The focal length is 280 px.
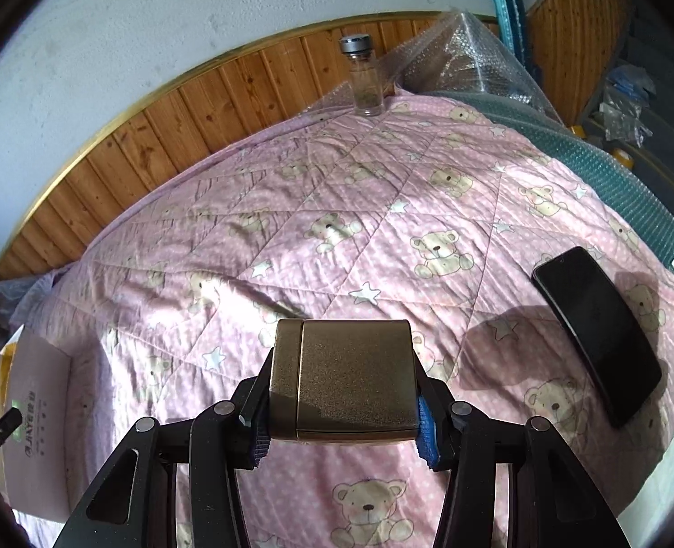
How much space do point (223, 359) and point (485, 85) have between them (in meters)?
0.81

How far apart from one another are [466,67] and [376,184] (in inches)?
20.62

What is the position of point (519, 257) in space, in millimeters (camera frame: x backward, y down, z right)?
(-234, -17, 182)

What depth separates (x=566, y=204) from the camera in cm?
25.4

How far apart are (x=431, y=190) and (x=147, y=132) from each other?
0.58 metres

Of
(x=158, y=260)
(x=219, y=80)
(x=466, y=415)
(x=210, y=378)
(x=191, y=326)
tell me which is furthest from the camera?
(x=219, y=80)

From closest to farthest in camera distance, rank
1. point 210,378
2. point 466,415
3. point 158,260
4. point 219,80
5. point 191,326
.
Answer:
point 466,415 < point 210,378 < point 191,326 < point 158,260 < point 219,80

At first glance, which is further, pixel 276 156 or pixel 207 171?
pixel 207 171

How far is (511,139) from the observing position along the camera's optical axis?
1.174 ft

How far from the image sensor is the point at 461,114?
1.455 feet

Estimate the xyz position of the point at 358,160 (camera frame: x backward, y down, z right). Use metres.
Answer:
(-0.406, -0.177, 0.033)

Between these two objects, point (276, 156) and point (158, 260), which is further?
point (276, 156)

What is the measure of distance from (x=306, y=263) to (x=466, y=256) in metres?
0.17

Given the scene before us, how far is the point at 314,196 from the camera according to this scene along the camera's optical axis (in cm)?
37.0

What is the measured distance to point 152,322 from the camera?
0.991 ft

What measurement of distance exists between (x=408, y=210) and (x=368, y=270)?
98 mm

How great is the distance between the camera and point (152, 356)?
269 millimetres

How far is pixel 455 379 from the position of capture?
18.6cm

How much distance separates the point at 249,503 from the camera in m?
0.16

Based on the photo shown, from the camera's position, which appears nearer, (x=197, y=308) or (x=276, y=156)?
(x=197, y=308)

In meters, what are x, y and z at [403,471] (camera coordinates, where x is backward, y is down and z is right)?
(-0.156, 0.139, 0.046)

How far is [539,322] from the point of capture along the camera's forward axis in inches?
7.54

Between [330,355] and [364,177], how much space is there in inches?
12.60
